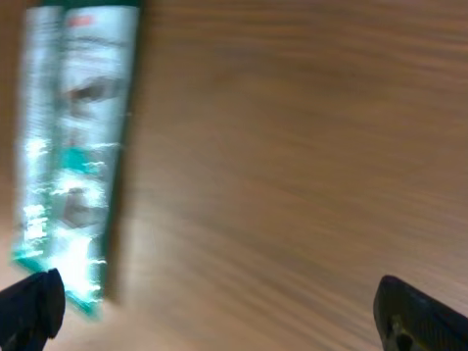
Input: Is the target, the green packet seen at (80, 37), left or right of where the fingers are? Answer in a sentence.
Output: To line up with the green packet seen at (80, 37), the gripper must shift left.
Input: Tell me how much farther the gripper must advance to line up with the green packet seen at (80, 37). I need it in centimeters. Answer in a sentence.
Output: The forward distance from the fingertips along the gripper's axis to the green packet seen at (80, 37) is 20.3cm.
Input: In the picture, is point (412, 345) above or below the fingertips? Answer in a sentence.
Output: Point (412, 345) appears below the fingertips in the picture.
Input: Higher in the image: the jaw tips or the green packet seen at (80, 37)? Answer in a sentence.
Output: In the image, the green packet seen at (80, 37) appears higher than the jaw tips.
